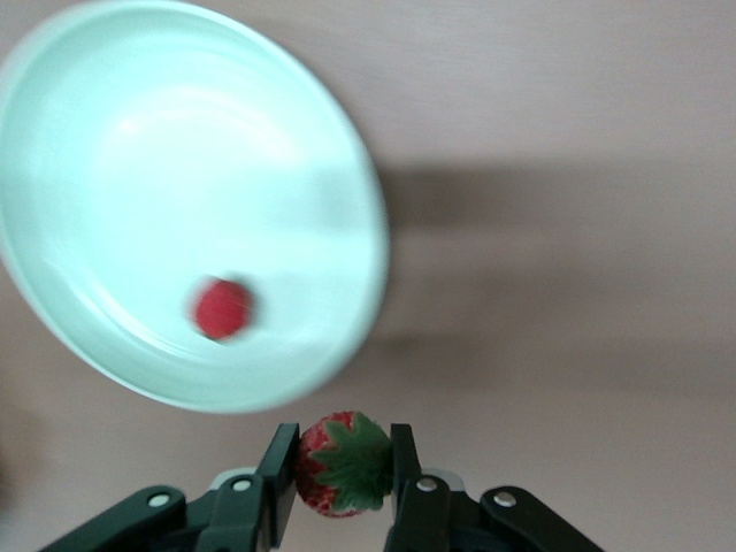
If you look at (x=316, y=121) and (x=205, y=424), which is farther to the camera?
(x=205, y=424)

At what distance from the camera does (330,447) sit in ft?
0.459

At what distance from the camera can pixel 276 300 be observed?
0.235 meters

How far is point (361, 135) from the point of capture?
0.674 feet

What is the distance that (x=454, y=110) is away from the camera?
7.73 inches

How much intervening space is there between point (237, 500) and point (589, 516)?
0.774 ft

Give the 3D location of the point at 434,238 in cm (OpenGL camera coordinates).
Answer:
(3.0, 2.1, -21.7)

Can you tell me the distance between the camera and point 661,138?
18.8cm

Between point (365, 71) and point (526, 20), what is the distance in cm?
6.9

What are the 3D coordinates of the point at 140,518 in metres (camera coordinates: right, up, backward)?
(-0.053, -0.054, -0.101)

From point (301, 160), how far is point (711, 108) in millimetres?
174

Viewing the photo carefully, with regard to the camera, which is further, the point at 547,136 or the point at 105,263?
the point at 105,263

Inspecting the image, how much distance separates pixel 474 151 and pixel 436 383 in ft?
0.403

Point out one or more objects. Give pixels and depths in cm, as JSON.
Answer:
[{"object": "plate", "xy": [137, 150], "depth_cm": 21.7}, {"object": "strawberry", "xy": [340, 462], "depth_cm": 13.8}]

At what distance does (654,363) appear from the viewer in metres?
0.222

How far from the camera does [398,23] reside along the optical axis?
0.188 metres

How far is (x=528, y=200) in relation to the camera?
0.205 m

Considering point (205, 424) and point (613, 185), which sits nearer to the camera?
point (613, 185)
